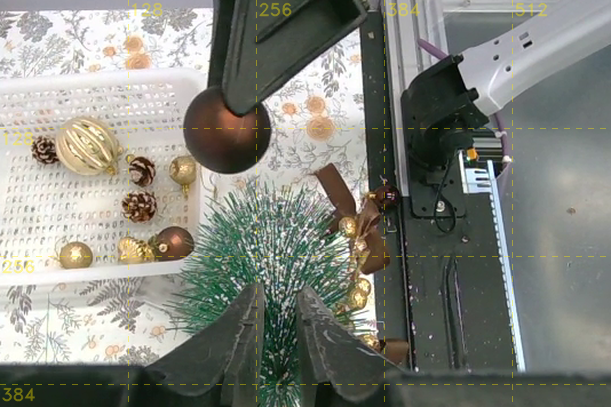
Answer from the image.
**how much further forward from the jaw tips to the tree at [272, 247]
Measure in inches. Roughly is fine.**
2 in

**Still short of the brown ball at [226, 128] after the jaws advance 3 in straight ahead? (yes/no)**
Yes

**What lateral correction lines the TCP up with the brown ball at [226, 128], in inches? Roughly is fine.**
Left: 1 in

